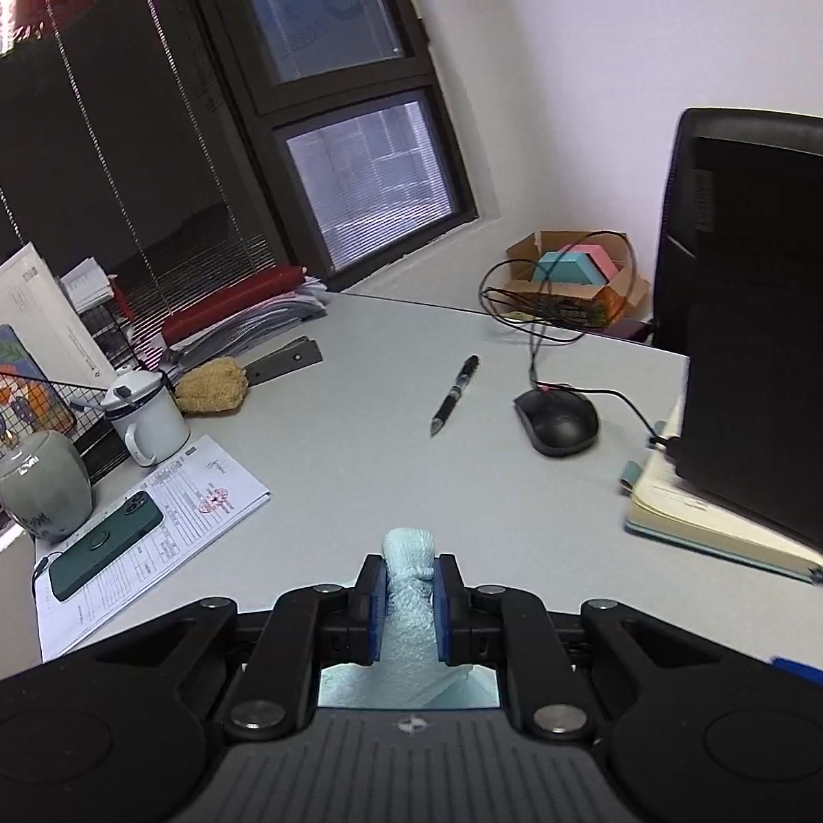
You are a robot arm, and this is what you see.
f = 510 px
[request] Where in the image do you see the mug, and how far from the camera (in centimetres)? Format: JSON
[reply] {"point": [148, 422], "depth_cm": 60.2}
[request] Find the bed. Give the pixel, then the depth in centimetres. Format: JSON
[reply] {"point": null, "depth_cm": null}
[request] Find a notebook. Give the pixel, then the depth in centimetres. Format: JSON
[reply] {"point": [721, 521], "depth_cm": 28.2}
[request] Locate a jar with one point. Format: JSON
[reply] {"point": [42, 483]}
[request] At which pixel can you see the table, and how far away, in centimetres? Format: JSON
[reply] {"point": [343, 446], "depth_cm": 52.8}
